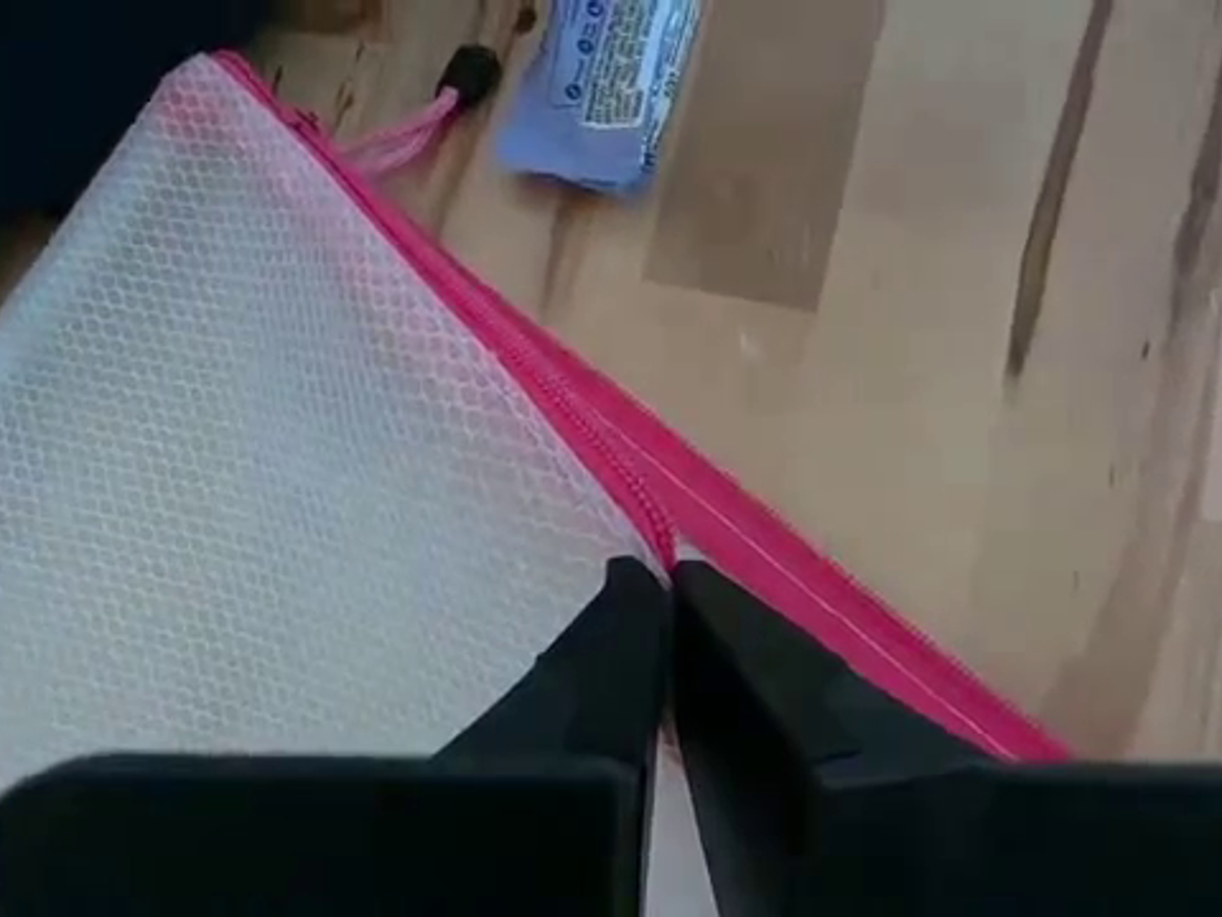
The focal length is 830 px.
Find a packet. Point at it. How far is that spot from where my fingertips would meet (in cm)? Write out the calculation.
Where the fingertips would meet: pixel (661, 610), depth ~ 11.0 cm
Packet: pixel (581, 136), depth ~ 22.6 cm
Forward = object depth - fingertip depth = 22.6 - 11.0 = 11.6 cm
Right of the fingertips ~ -1.1 cm
Down from the fingertips ~ -11.0 cm
Straight-line distance = sqrt(forward**2 + right**2 + down**2) = sqrt(11.6**2 + (-1.1)**2 + (-11.0)**2) = 16.0 cm
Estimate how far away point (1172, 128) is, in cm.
22.0
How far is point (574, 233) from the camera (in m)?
0.232
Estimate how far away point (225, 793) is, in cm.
3.5
